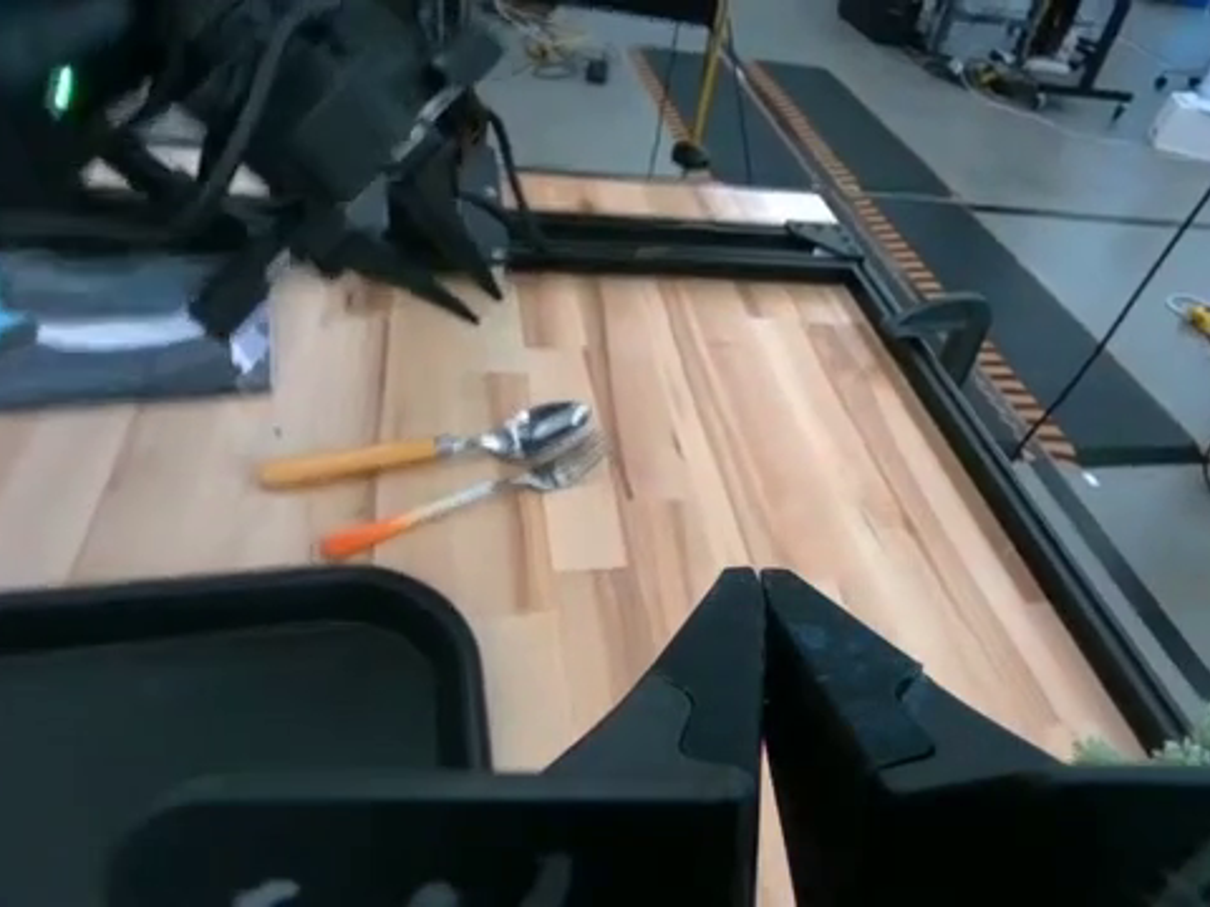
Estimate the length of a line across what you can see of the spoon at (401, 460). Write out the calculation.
Real size ≈ 18.5 cm
Edges: (271, 488), (591, 421)
Size in the image = sqrt((591 - 271)^2 + (488 - 421)^2) = 327 px
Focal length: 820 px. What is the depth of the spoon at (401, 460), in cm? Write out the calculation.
Distance from the camera = focal length * real size / size in the image = 820 * 18.5 / 327 = 46.4 cm
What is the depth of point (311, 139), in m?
0.32
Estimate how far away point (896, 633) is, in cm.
45.2
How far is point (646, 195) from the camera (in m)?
0.77
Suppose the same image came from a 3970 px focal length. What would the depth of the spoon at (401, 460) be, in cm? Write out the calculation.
Distance from the camera = focal length * real size / size in the image = 3970 * 18.5 / 327 = 224.6 cm
